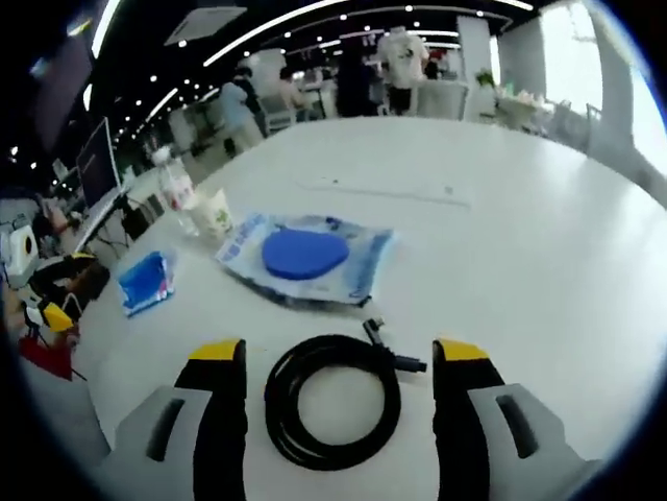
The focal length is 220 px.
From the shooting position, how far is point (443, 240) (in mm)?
239

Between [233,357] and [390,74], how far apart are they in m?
2.629

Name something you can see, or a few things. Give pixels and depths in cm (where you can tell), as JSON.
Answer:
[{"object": "crinkly pouch", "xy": [367, 263], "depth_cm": 21.5}, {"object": "counter", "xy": [521, 231], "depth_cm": 22.1}, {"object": "black coiled cable", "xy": [334, 399]}]

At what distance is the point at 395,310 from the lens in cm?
18.9

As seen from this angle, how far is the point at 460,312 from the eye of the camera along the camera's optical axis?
17.2 centimetres

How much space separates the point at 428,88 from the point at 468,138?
863 millimetres

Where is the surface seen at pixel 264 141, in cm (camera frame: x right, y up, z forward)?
(-30.7, 43.5, 81.3)

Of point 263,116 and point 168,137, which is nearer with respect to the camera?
point 263,116

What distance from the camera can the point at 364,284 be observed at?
0.626ft

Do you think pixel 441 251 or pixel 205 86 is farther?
pixel 205 86

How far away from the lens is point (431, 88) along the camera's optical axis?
3.331 feet

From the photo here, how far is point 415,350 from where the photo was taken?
0.158m

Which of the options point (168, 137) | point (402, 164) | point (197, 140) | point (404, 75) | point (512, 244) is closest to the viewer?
point (512, 244)

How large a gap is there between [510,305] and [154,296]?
1.495 ft

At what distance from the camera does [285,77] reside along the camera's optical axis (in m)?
2.213

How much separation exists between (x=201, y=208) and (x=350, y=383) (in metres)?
0.280

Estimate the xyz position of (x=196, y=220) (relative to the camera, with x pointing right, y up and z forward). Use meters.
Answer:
(-0.209, 0.038, 0.278)

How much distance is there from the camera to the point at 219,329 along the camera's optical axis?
203mm
